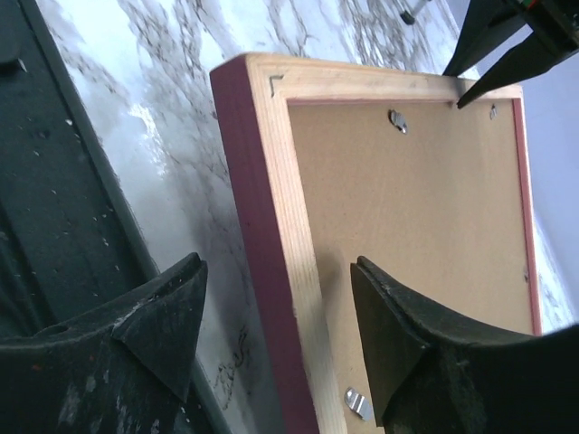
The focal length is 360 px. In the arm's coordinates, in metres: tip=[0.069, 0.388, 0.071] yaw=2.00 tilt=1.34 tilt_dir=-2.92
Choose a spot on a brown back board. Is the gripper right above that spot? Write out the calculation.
Brown back board: at (335, 187)
Going straight down, the gripper lands at: (278, 266)
Error right in the image: about 0.014 m
Error up in the image: about 0.032 m
Image right, in the arm's axes = (cos(yaw), sin(yaw)) = (cos(2.00), sin(2.00)) = (-0.416, 0.909)
Image up, in the arm's axes = (-sin(yaw), cos(yaw)) = (-0.909, -0.416)
Move = error right * image right + error up * image up = 0.014 * (-0.416, 0.909) + 0.032 * (-0.909, -0.416) = (-0.035, -0.001) m
Target = tip + move = (0.069, 0.388) + (-0.035, -0.001) = (0.034, 0.387) m
Distance to move = sqrt((-0.035)^2 + (-0.001)^2) = 0.035 m
Lined up (within 0.02 m)? 0.035 >= 0.02, so no
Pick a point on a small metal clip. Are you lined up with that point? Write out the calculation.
Small metal clip: at (358, 404)
Going straight down, the gripper lands at: (278, 266)
Error right in the image: about 0.046 m
Error up in the image: about -0.055 m
Image right, in the arm's axes = (cos(yaw), sin(yaw)) = (cos(2.00), sin(2.00)) = (-0.416, 0.909)
Image up, in the arm's axes = (-sin(yaw), cos(yaw)) = (-0.909, -0.416)
Move = error right * image right + error up * image up = 0.046 * (-0.416, 0.909) + (-0.055) * (-0.909, -0.416) = (0.031, 0.065) m
Target = tip + move = (0.069, 0.388) + (0.031, 0.065) = (0.100, 0.453) m
Distance to move = sqrt(0.031^2 + 0.065^2) = 0.072 m
Lined up (within 0.02 m)? 0.072 >= 0.02, so no
